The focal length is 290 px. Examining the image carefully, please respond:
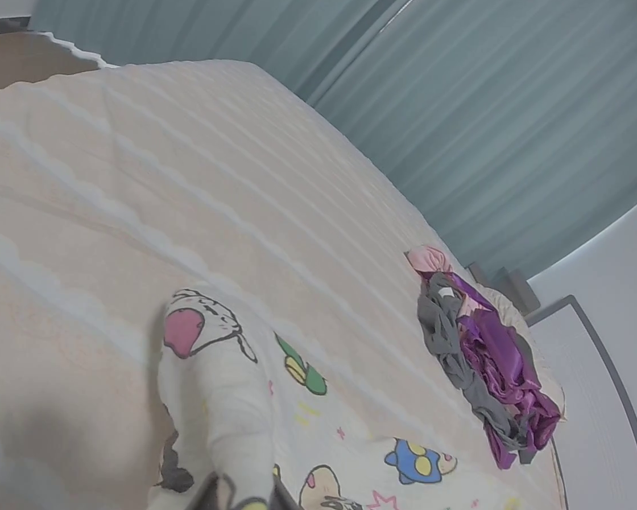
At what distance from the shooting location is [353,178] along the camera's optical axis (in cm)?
72.1

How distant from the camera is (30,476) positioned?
1.95 inches

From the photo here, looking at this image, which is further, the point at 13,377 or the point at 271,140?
the point at 271,140

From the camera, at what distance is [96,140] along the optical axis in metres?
0.193

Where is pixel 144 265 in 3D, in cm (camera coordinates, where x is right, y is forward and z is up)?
(-10.0, 15.2, -0.3)

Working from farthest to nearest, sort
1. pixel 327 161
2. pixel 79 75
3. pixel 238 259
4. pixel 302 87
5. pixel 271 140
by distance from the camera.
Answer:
1. pixel 302 87
2. pixel 327 161
3. pixel 271 140
4. pixel 79 75
5. pixel 238 259

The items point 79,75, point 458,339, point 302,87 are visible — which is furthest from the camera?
point 302,87

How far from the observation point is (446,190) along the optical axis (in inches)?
63.35

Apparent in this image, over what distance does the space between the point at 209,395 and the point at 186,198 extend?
0.185 metres

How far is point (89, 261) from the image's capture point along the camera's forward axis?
126 mm

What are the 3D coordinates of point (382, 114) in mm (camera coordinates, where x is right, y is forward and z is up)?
(318, 1403, 666)

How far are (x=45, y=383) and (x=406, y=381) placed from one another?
1.023 feet

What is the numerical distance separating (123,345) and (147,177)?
14.6 centimetres

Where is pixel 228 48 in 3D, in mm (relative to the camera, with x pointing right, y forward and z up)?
(-358, 1244, 989)

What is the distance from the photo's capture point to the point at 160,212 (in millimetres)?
191

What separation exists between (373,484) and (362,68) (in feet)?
4.954

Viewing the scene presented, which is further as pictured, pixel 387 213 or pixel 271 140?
pixel 387 213

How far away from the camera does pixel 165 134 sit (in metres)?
0.269

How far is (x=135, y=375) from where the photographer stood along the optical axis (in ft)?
0.349

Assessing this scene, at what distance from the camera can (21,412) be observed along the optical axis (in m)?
0.062

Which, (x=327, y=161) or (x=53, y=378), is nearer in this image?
(x=53, y=378)

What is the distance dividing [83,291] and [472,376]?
519mm

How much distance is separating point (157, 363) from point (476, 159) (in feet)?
5.717
